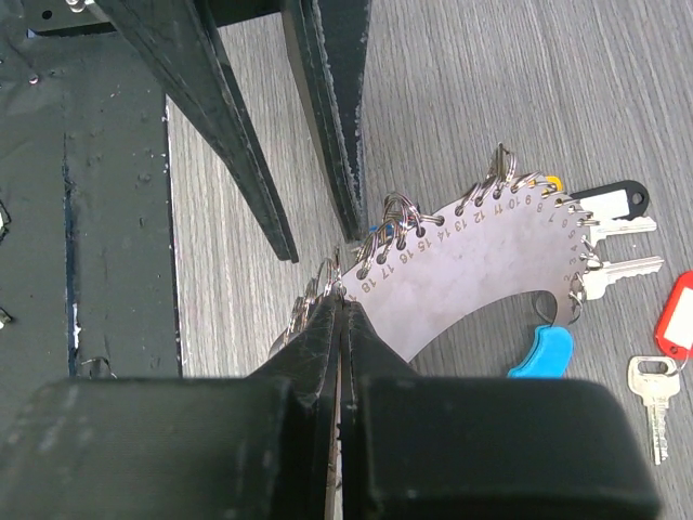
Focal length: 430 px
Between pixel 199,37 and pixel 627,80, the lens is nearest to pixel 199,37.
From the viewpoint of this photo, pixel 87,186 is 9.7 inches away.
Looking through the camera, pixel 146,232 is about 9.5 inches away.
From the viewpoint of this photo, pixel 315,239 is 9.2 inches away.
